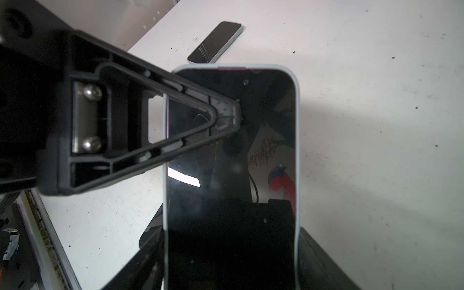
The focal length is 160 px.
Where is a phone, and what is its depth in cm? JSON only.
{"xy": [231, 200], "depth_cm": 8.5}
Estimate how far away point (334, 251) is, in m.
0.18
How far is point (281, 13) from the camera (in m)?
0.40
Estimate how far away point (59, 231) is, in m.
0.28
